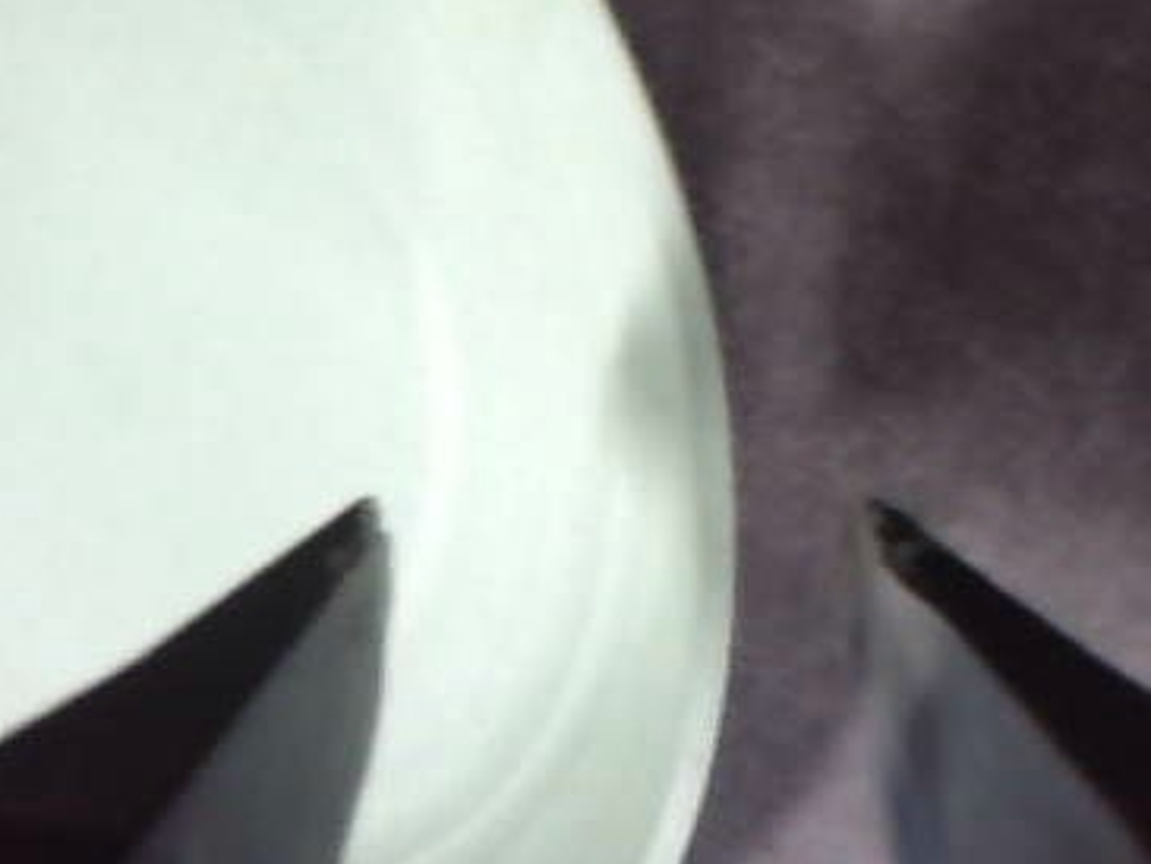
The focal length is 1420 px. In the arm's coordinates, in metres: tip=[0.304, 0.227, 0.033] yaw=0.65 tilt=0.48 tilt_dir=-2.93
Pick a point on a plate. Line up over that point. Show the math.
Plate: pixel (130, 162)
Where the gripper would land: (694, 478)
Error right in the picture ≈ -0.077 m
Error up in the picture ≈ 0.029 m
Picture right, in the arm's axes = (cos(yaw), sin(yaw)) = (cos(0.65), sin(0.65)) = (0.796, 0.605)
Picture up, in the arm's axes = (-sin(yaw), cos(yaw)) = (-0.605, 0.796)
Move = error right × picture right + error up × picture up = -0.077 × (0.796, 0.605) + 0.029 × (-0.605, 0.796) = (-0.079, -0.024) m
Target = tip + move = (0.304, 0.227) + (-0.079, -0.024) = (0.225, 0.203) m
Distance to move = √((-0.079)² + (-0.024)²) = 0.083 m
Lined up to begin with (within 0.02 m)? 0.083 ≥ 0.02, so no
